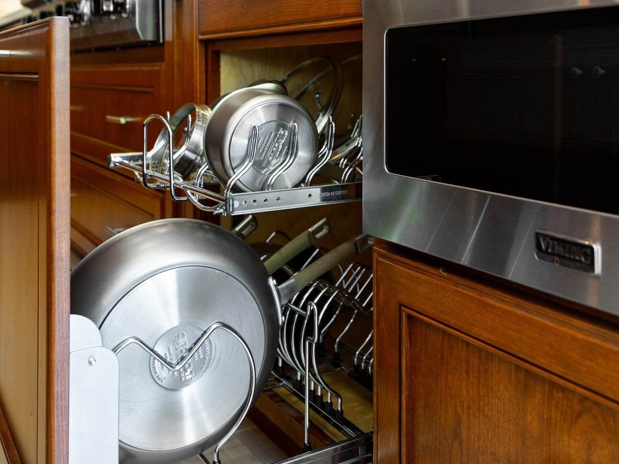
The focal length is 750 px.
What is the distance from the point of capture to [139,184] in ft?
6.00

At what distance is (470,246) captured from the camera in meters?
0.79

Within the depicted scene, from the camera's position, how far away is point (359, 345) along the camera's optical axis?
64.2 inches

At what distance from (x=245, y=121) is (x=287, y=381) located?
1.66 feet

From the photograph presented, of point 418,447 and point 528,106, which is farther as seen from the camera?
point 418,447

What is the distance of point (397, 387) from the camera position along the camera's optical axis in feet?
2.99

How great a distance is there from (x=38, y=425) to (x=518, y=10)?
2.28ft

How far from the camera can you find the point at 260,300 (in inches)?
41.5

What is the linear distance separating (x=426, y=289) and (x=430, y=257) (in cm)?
5

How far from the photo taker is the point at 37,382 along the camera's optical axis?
2.91 feet

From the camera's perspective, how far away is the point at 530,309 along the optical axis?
2.35 feet

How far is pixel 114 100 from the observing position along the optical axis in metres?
2.08

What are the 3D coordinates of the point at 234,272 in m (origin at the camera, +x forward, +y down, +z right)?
(1.02, 0.05, -0.10)

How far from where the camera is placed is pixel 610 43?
627 millimetres

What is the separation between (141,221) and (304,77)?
0.56 meters

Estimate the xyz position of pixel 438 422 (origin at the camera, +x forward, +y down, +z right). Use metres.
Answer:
(0.85, 0.21, 0.15)

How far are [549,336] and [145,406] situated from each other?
0.51 meters

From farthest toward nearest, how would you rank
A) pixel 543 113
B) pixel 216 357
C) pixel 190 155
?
pixel 190 155 → pixel 216 357 → pixel 543 113

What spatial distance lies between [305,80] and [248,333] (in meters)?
0.80

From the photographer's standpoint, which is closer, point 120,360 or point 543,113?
point 543,113

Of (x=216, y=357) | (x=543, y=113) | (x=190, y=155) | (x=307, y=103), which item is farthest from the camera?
(x=307, y=103)

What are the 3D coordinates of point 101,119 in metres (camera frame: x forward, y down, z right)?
(2.24, -0.34, -0.62)

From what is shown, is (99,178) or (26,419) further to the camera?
(99,178)
